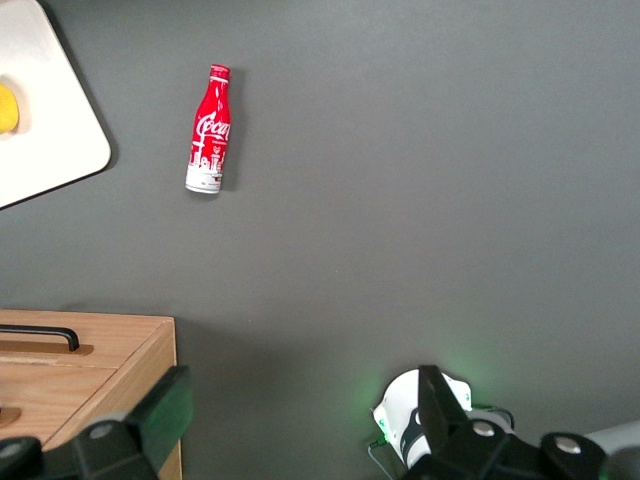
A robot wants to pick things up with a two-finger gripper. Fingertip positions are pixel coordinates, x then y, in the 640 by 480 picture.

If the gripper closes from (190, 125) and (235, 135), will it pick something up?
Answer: Yes

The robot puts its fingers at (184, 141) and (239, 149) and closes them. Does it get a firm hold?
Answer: Yes

